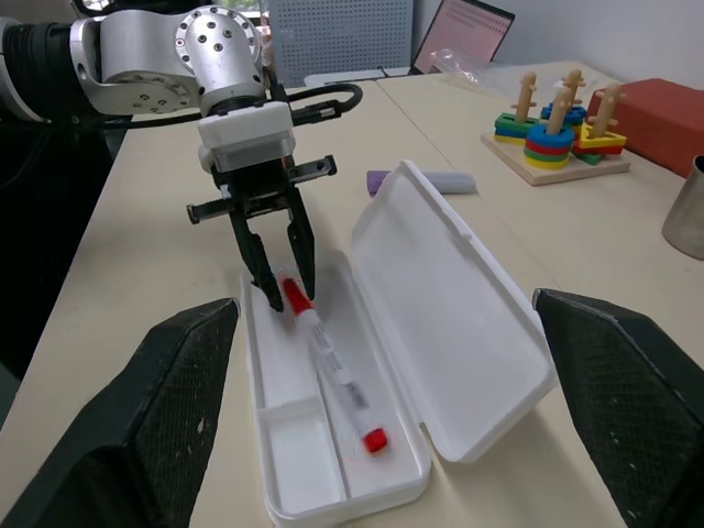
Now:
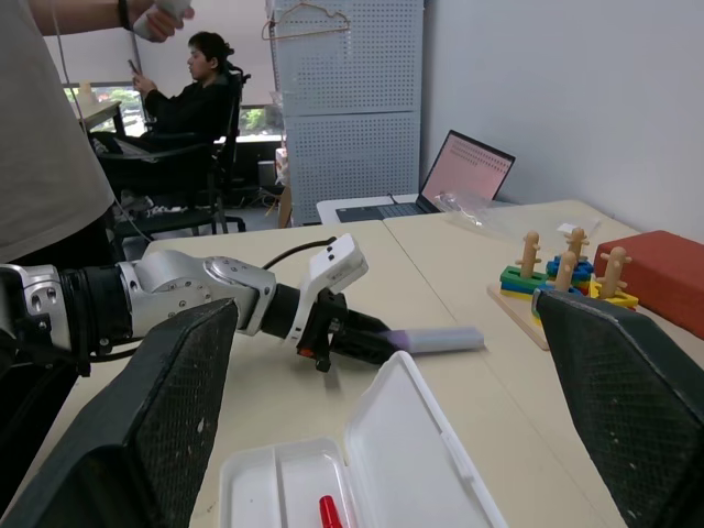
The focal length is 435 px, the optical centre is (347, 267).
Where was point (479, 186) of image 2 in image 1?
[476, 49]
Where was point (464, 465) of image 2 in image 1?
[464, 231]
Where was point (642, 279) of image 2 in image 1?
[633, 120]
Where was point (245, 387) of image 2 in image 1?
[254, 219]
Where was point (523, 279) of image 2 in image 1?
[517, 123]
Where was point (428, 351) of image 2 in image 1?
hidden
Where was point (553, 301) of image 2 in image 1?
on the gripper
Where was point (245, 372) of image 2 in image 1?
hidden
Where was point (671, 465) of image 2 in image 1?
on the gripper
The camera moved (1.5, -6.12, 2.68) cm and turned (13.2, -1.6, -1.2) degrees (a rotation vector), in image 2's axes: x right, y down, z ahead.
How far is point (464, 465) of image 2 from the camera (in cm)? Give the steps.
Match in image 1: (464, 231)
Lens distortion: small
Without the rotation = (464, 231) rotated by (-13.2, 1.6, 1.2) degrees = (478, 335)
Parallax in y = 335 - 465 = -130 px
Pixels from centre = 335 - 267 = 68 px
Depth = (focal length * move down - pixels from centre * move ahead) / parallax = (435 * (-6.12) - 68 * 2.68) / (-130) = (-2662.2 - 182.24) / (-130) = -2844.44 / (-130) = 21.9 cm
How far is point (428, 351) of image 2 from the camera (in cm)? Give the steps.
Match in image 1: hidden, so can't triangulate
Depth ~ 43.1 cm
